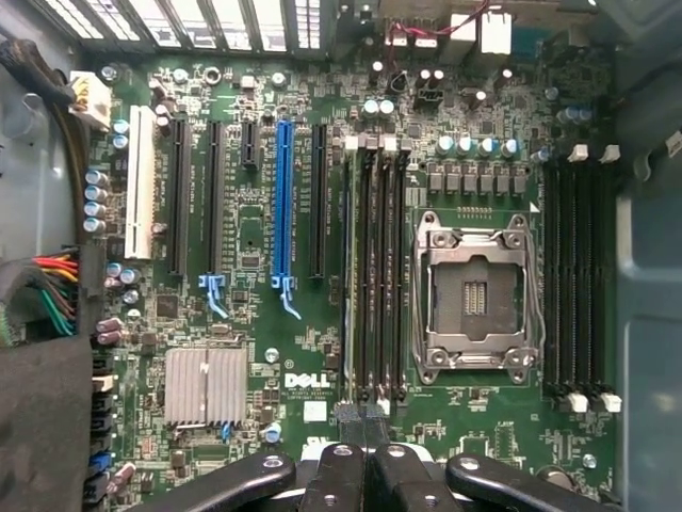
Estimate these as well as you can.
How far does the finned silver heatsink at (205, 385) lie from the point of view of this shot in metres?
About 0.24 metres
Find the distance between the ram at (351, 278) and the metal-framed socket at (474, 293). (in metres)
About 0.08 metres
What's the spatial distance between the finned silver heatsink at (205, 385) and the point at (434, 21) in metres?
About 0.25 metres
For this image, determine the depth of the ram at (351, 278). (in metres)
About 0.25 metres
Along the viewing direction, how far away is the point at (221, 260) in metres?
About 0.25 metres
